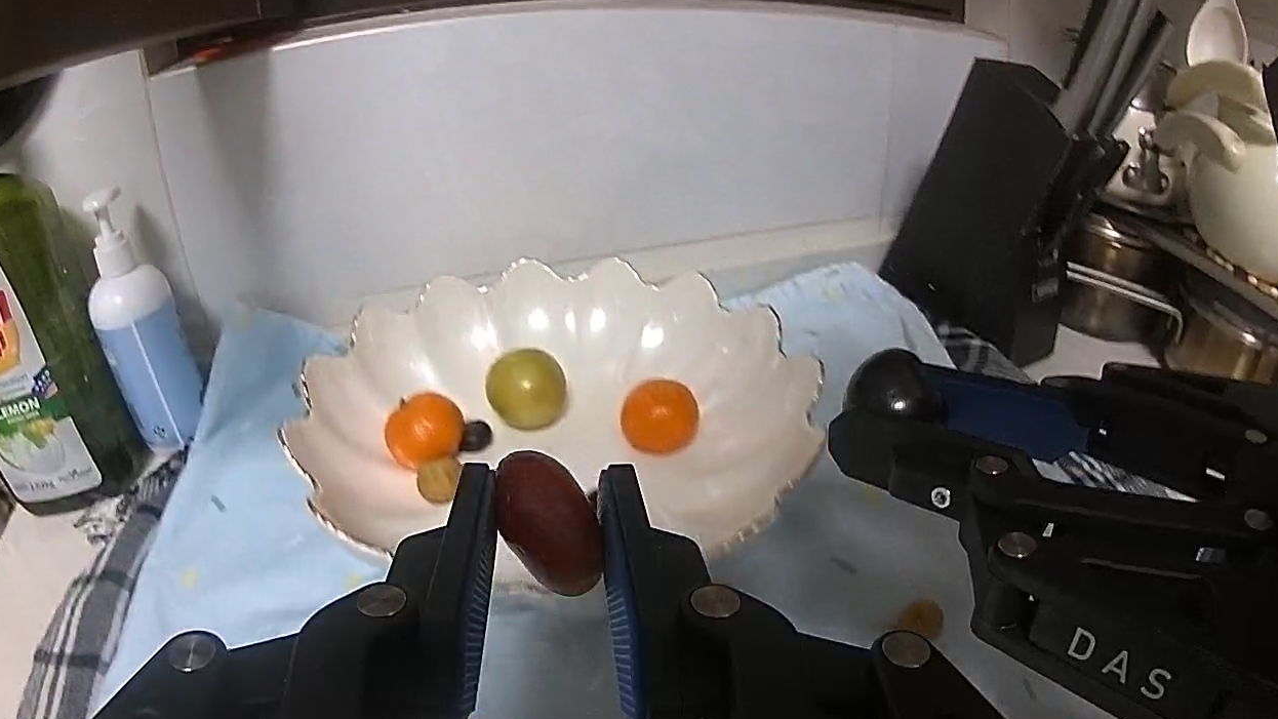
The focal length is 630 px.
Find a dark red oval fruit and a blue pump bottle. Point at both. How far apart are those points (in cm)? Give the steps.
Dark red oval fruit: at (548, 525), depth ≈ 11.4 cm
Blue pump bottle: at (140, 331), depth ≈ 33.6 cm
Gap in the image plane ≈ 25.6 cm
Depth gap = 33.6 − 11.4 = 22.2 cm
Total distance = √(gap in the image plane² + depth gap²) = √(25.6² + 22.2²) = 33.9 cm
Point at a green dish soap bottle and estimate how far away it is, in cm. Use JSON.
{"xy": [6, 331], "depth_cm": 26.9}
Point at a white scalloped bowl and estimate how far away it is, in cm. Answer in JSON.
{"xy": [748, 364], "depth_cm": 36.7}
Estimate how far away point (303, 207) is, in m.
0.405
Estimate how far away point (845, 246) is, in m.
0.527
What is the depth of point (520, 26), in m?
0.387
